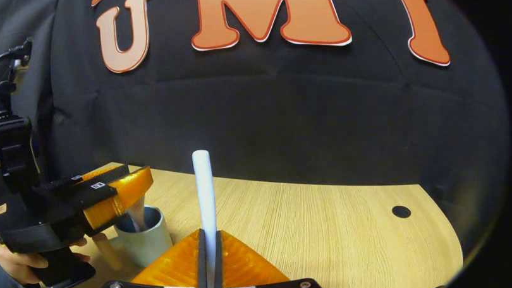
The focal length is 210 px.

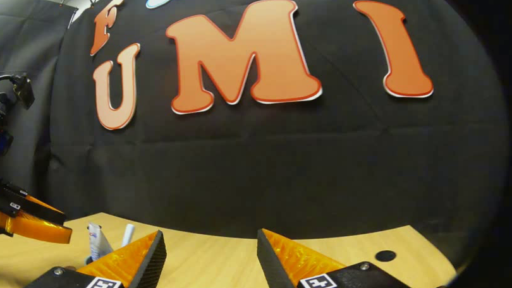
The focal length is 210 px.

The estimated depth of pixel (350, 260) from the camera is 34.3 centimeters.
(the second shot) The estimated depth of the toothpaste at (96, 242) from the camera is 21.3 centimeters.
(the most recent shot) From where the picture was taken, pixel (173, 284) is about 28.9 centimeters away.
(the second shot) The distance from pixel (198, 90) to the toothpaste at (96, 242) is 45.7 centimeters.
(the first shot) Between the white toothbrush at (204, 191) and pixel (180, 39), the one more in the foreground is the white toothbrush at (204, 191).
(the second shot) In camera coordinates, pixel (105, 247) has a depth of 23.0 centimeters.
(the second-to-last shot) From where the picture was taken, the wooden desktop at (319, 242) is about 34.1 centimeters away.
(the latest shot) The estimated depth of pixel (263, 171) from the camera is 48.2 centimeters.
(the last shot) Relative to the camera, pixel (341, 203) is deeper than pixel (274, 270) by 34.3 centimeters.
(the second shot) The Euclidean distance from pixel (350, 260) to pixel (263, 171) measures 32.7 centimeters.
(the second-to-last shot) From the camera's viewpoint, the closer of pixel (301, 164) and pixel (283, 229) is pixel (283, 229).
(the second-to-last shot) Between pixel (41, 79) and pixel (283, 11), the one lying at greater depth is pixel (41, 79).
